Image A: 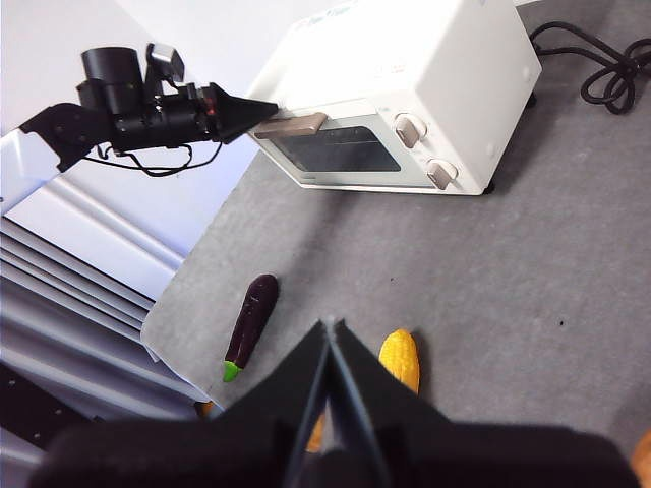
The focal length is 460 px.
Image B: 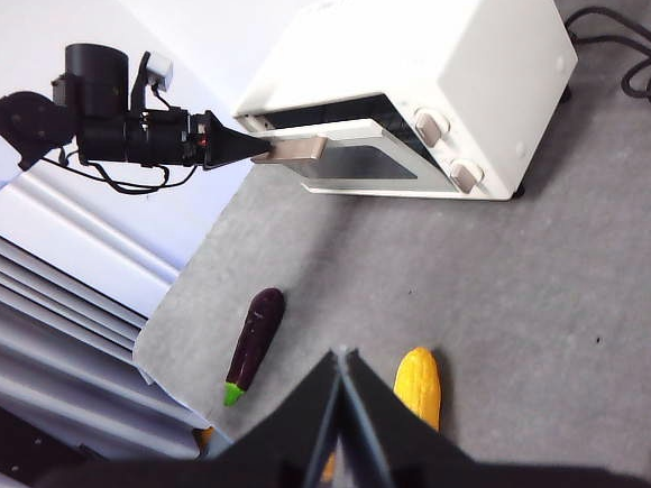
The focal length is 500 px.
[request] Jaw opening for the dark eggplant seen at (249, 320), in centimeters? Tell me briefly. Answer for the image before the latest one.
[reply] Roughly 4.2 centimetres.
